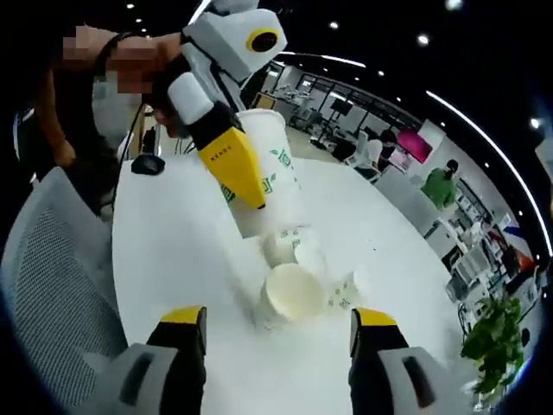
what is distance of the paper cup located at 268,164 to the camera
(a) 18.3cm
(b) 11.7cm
b
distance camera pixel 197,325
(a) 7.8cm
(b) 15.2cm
a
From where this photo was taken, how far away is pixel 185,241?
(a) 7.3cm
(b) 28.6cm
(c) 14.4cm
b
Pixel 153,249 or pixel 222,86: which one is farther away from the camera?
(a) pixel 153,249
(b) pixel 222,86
a
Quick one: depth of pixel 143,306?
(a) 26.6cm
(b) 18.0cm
b
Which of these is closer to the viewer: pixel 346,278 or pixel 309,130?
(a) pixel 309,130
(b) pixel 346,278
b
